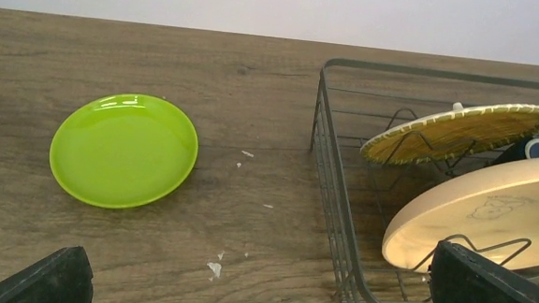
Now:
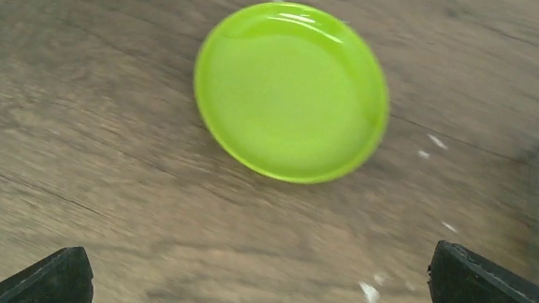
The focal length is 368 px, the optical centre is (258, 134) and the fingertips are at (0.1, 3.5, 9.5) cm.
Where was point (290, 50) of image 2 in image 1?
[123, 125]
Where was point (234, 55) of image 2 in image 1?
[78, 139]
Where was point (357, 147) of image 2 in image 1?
[182, 169]
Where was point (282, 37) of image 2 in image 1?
[114, 119]
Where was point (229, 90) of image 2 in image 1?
[79, 163]
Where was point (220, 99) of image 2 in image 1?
[73, 170]
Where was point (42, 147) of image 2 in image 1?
out of view
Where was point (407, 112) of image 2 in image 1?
[221, 141]
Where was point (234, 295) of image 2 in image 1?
[107, 302]
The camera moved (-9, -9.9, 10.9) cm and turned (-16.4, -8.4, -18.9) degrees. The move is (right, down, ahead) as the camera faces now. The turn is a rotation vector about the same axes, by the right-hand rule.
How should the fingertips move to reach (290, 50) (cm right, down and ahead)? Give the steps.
Same point in image 1: (123, 125)
Lens distortion: small
With the camera's turn undone = (123, 125) rotated by (16.4, 8.4, 18.9) degrees = (202, -16)
Disparity in x = 202 − 290 = -88 px
Pixels from centre = 202 − 258 = -56 px
Depth = (focal length × move right − pixels from centre × move ahead) ÷ disparity = (368 × (-9) − (-56) × 10.9) ÷ (-88) = (-3312 − (-610.4)) ÷ (-88) = -2701.6 ÷ (-88) = 30.7 cm
Right of the camera = (x − centre x) × depth ÷ focal length = (290 − 258) × 30.7 ÷ 368 = 2.7 cm
Down from the camera = (y − centre y) × depth ÷ focal length = (50 − 134) × 30.7 ÷ 368 = -7.0 cm
Offset = (right, down, depth) − fingertips = (2.7, -7.0, 30.7) − (0.1, 3.5, 9.5) = (2.6, -10.5, 21.2) cm
Would closing now pinch that exact spot? no
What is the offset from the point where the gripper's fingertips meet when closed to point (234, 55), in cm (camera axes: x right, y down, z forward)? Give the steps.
Same point in image 1: (78, 139)
Lens distortion: small
With the camera's turn undone = (78, 139) rotated by (16.4, 8.4, 18.9) degrees = (157, -15)
Disparity in x = 157 − 234 = -77 px
Pixels from centre = 157 − 258 = -101 px
Depth = (focal length × move right − pixels from centre × move ahead) ÷ disparity = (368 × (-9) − (-101) × 10.9) ÷ (-77) = (-3312 − (-1100.9)) ÷ (-77) = -2211.1 ÷ (-77) = 28.7 cm
Right of the camera = (x − centre x) × depth ÷ focal length = (234 − 258) × 28.7 ÷ 368 = -1.9 cm
Down from the camera = (y − centre y) × depth ÷ focal length = (55 − 134) × 28.7 ÷ 368 = -6.2 cm
Offset = (right, down, depth) − fingertips = (-1.9, -6.2, 28.7) − (0.1, 3.5, 9.5) = (-2.0, -9.7, 19.2) cm
Would closing now pinch that exact spot? no
